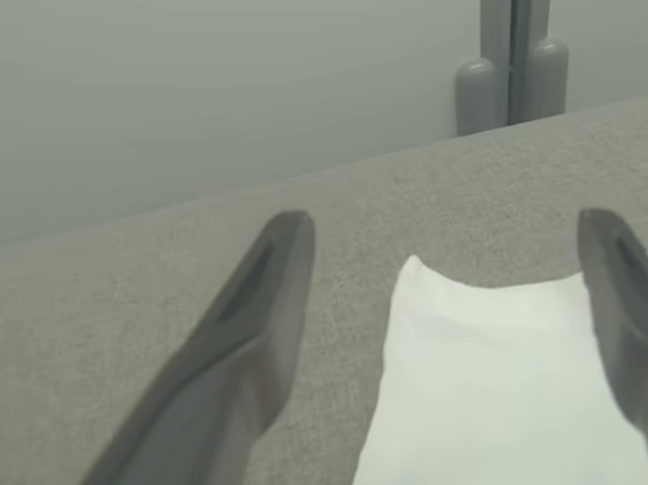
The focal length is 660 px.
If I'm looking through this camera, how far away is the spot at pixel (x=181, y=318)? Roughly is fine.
roughly 0.24m
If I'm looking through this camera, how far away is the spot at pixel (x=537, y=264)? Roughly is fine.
roughly 0.23m
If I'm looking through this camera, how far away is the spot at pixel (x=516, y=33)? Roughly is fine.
roughly 0.56m
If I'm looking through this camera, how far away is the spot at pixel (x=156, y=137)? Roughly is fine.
roughly 0.56m
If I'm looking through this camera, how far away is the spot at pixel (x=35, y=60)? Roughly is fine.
roughly 0.50m
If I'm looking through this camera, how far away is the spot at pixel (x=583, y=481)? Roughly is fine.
roughly 0.17m
